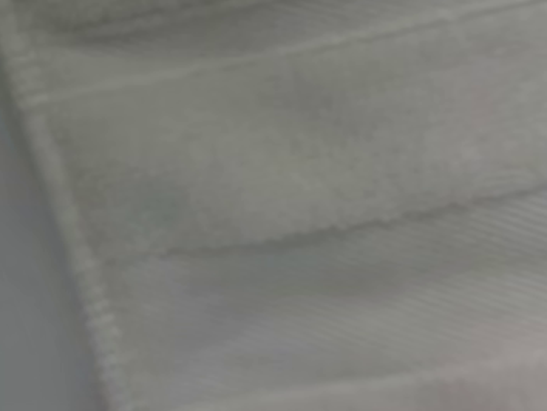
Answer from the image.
What's the camera's distance to pixel (x=79, y=371)?
(A) 709 mm (B) 90 mm (C) 357 mm (D) 179 mm
(D) 179 mm

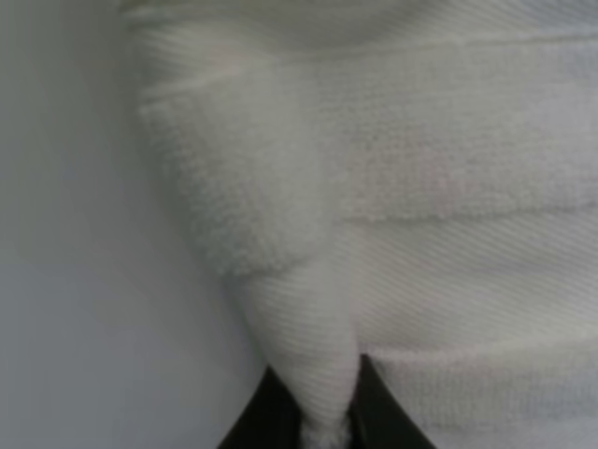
What's the camera's distance to pixel (x=143, y=254)?
(A) 164 mm (B) 111 mm
(B) 111 mm

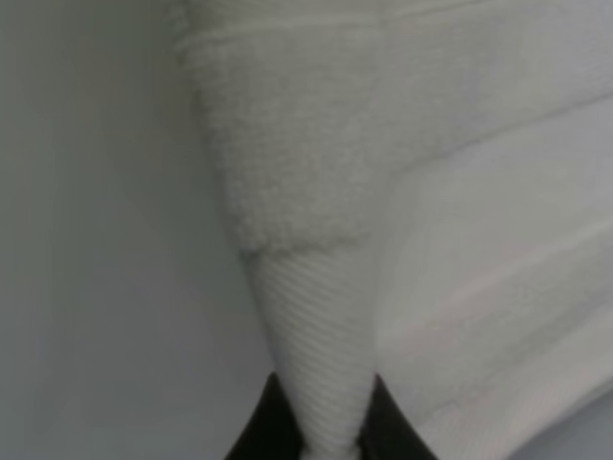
What's the camera's distance to pixel (x=53, y=337)?
(A) 192 mm (B) 104 mm (C) 56 mm
(A) 192 mm

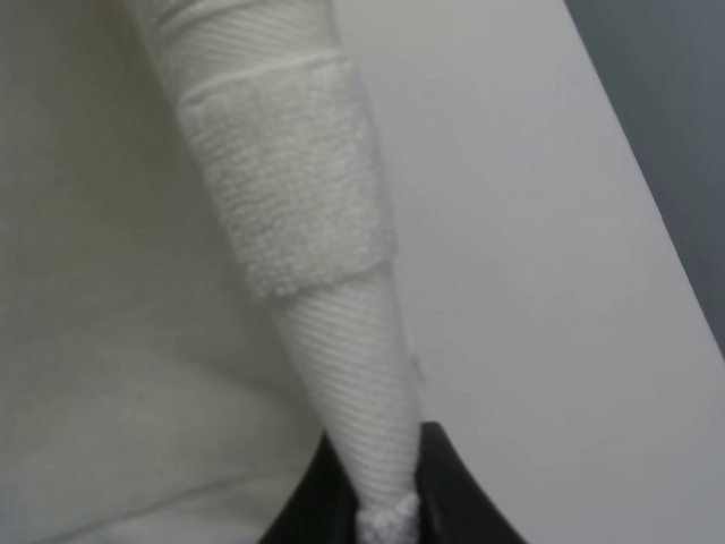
What's the camera's distance to pixel (x=496, y=328)?
(A) 790 mm (B) 307 mm (C) 492 mm (D) 191 mm
(B) 307 mm

